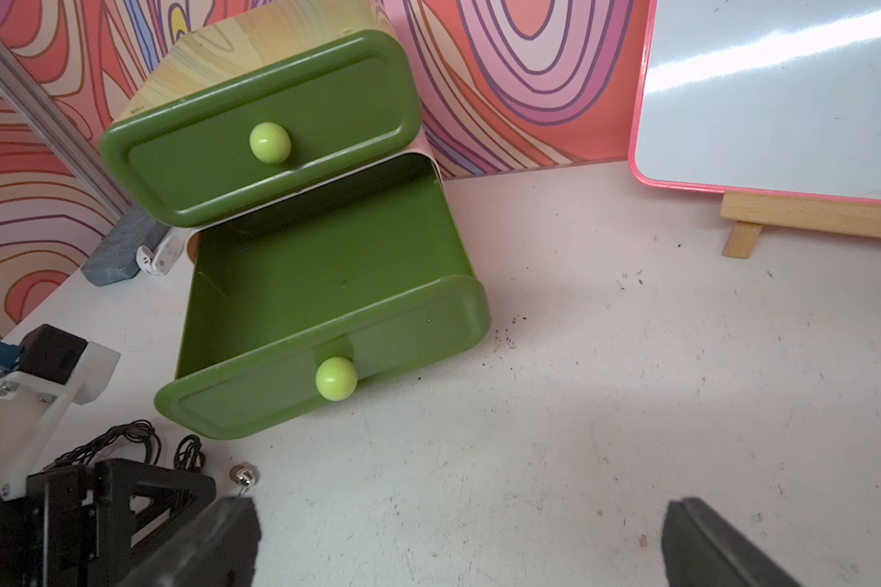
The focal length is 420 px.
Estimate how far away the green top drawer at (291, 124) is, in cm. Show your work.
Actual span ≈ 20.1 cm
Opposite edges: (126, 186), (412, 80)
Span in the image = √((412 − 126)² + (186 − 80)²) = 305 px
Depth = focal length × actual span ÷ span in the image = 420 × 20.1 ÷ 305 = 27.7 cm
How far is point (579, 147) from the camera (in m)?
0.533
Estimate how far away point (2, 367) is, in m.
0.259
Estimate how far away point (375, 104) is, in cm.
29.3
